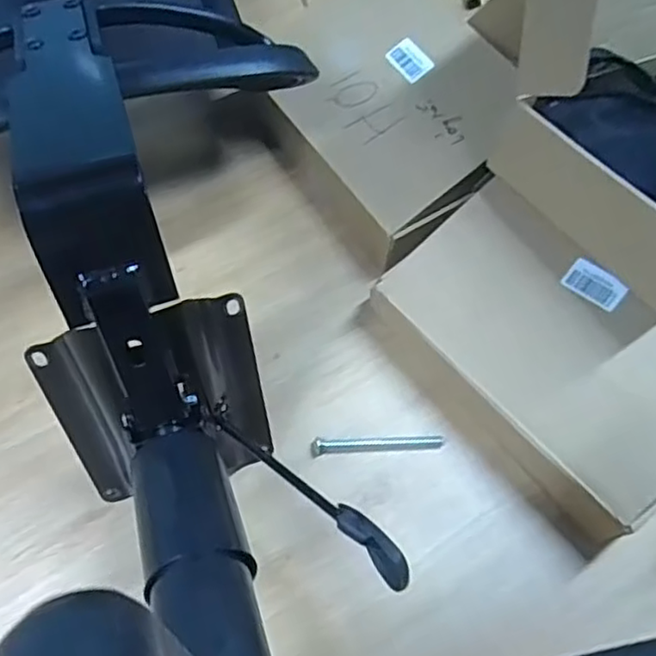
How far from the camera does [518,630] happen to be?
57.5 centimetres

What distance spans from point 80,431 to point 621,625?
495 millimetres

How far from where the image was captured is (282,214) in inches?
29.84

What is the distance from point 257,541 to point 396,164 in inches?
15.58

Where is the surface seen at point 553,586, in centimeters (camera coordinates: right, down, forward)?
(20.0, 23.0, 60.0)

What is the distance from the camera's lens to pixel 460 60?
0.686 m

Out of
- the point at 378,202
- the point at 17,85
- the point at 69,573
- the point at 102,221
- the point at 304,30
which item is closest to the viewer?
the point at 102,221

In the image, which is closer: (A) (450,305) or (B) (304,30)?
(A) (450,305)

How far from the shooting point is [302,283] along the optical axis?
720 millimetres

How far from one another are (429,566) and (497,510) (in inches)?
3.31

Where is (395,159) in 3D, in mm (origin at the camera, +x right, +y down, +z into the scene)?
(69, -175, 685)

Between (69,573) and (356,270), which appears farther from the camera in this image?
(356,270)

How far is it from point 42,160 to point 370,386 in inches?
15.10

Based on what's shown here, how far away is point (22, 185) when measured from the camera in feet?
1.217

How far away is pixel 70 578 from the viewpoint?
0.564 meters

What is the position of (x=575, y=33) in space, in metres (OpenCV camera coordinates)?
(0.183, -0.220, 0.500)

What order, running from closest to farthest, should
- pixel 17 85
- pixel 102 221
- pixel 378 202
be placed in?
pixel 102 221
pixel 17 85
pixel 378 202

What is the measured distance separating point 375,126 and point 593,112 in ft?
0.741

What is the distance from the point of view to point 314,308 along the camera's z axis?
2.301ft

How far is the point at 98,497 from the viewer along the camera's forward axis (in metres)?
0.595

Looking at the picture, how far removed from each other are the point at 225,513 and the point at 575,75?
421mm

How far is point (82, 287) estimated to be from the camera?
0.401 m

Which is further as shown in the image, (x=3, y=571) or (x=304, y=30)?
(x=304, y=30)
